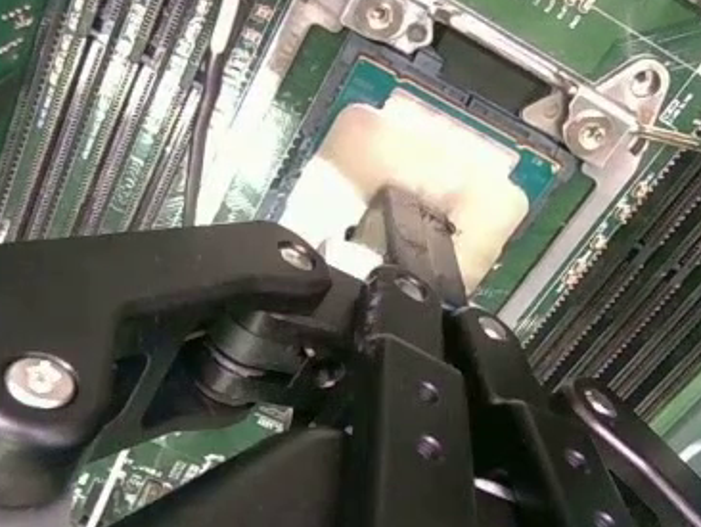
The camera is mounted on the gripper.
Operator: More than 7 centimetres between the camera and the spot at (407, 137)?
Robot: yes
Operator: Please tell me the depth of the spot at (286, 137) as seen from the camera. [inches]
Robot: 6.0
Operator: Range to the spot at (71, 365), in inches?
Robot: 2.8
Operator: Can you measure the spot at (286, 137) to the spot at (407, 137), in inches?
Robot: 1.0
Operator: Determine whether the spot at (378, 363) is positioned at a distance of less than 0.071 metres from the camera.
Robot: no
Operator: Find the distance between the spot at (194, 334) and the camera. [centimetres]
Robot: 10.8
